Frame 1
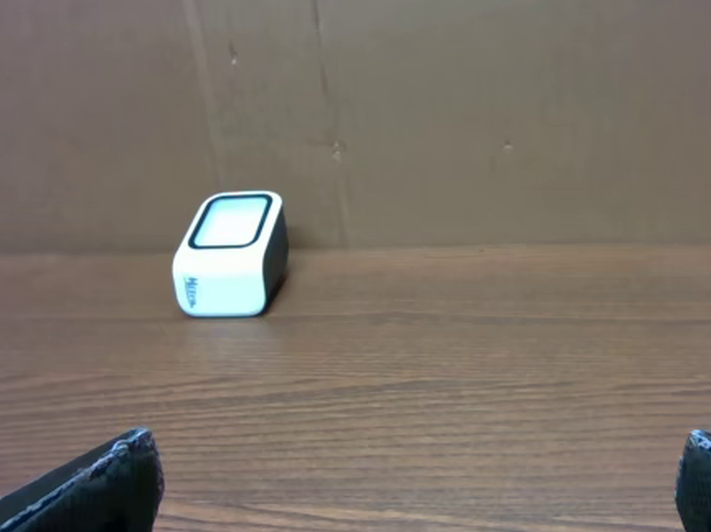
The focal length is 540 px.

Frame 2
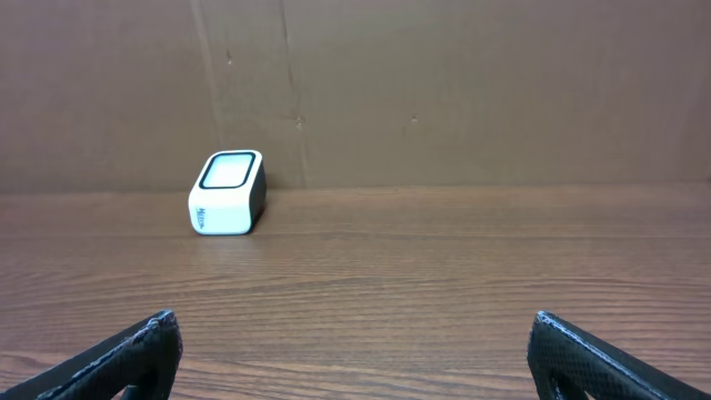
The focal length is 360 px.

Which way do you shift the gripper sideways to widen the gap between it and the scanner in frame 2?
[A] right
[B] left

[A]

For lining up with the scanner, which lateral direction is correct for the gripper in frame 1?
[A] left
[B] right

[A]

